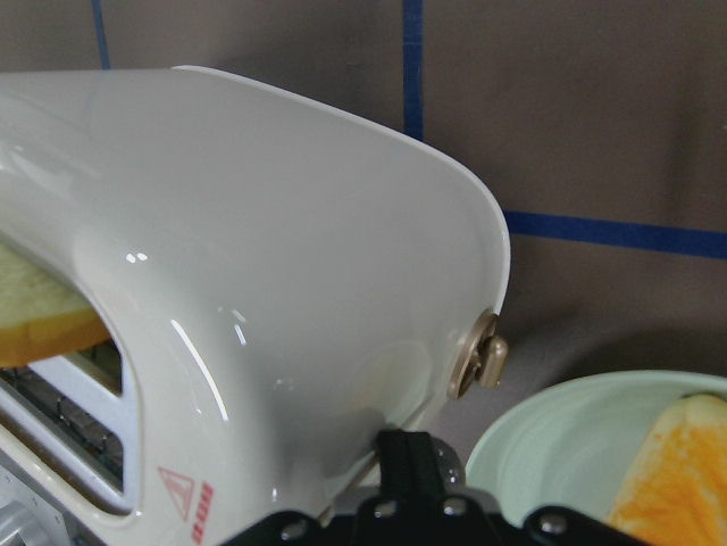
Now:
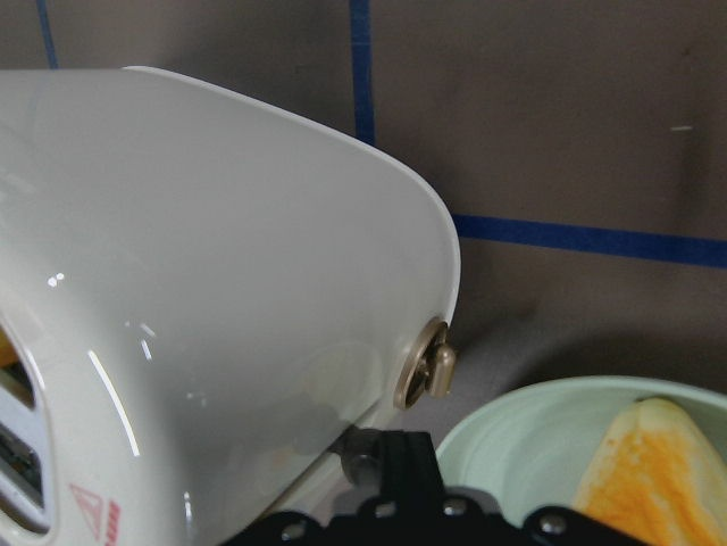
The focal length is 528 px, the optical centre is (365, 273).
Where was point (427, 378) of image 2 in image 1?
[478, 369]
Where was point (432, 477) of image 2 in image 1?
on the gripper
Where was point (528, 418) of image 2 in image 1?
[571, 412]
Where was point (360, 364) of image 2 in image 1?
[418, 350]
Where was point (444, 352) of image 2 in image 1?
[497, 343]
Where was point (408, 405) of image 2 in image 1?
[459, 395]
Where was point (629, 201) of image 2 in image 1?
[680, 198]
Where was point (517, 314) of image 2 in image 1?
[562, 310]
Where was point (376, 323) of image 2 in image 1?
[433, 311]
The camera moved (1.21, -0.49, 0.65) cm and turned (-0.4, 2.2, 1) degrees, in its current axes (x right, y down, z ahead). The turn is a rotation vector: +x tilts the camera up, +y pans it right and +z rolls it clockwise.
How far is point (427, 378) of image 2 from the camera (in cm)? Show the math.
In image 1: (478, 369)
Lens distortion: small
Without the rotation = (478, 369) rotated by (0.4, -2.2, -1) degrees = (458, 363)
Parallax in x = 458 − 427 = 31 px
Pixels from centre = 458 − 365 = 93 px
Depth = (focal length × move right − pixels from centre × move ahead) / parallax = (528 × 1.21 − 93 × 0.65) / 31 = (638.88 − 60.45) / 31 = 578.43 / 31 = 18.7 cm
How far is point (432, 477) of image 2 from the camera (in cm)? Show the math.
In image 1: it moves with the camera, so can't triangulate
Estimated depth ≈ 12.9 cm
